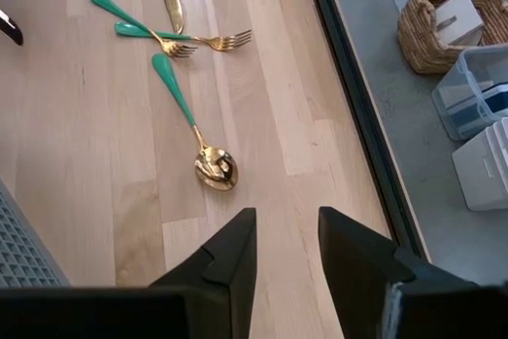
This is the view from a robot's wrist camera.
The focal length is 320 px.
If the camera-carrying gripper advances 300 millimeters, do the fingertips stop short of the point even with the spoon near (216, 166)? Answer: no
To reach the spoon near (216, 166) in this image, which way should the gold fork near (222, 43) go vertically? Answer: down
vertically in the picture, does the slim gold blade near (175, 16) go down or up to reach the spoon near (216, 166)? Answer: down
